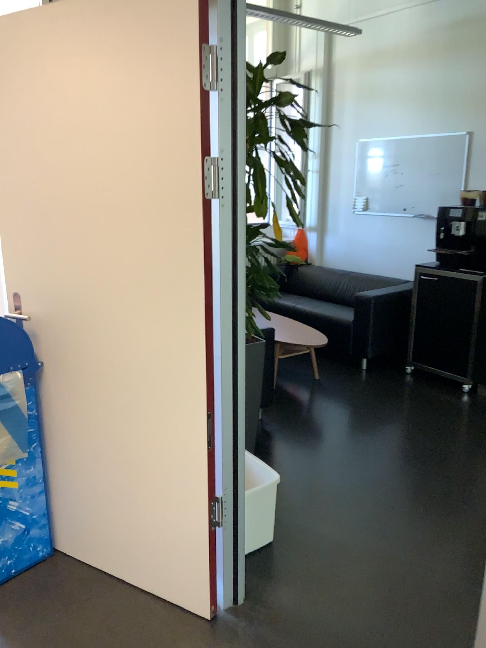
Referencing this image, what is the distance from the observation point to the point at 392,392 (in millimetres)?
4070

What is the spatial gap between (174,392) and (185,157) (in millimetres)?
761

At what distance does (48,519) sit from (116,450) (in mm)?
554

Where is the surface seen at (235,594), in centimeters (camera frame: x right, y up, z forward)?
(-3, -106, 207)

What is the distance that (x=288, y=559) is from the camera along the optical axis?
2281 millimetres

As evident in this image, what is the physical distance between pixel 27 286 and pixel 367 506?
1.86 m

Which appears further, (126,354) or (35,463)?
(35,463)

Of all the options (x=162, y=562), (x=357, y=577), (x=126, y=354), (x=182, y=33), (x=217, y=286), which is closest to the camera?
(x=182, y=33)

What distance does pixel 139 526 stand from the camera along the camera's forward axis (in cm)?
206

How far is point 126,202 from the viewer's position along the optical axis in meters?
1.75

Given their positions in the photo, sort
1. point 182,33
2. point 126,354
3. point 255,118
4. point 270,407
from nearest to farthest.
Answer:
1. point 182,33
2. point 126,354
3. point 255,118
4. point 270,407

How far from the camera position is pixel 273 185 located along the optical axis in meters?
2.64

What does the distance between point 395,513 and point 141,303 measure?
164 centimetres

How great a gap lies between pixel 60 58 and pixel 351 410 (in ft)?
9.32

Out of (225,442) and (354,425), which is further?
(354,425)

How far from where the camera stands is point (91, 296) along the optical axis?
1.92 metres

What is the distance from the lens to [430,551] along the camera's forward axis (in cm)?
231

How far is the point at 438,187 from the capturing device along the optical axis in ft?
15.1

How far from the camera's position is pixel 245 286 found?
2707 millimetres

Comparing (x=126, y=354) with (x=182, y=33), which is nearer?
(x=182, y=33)

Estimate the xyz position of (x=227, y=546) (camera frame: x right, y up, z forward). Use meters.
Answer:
(-0.05, -0.86, 2.04)

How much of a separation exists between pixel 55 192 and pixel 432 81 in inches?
146

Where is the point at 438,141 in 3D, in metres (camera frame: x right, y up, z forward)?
(1.63, 1.46, 4.51)
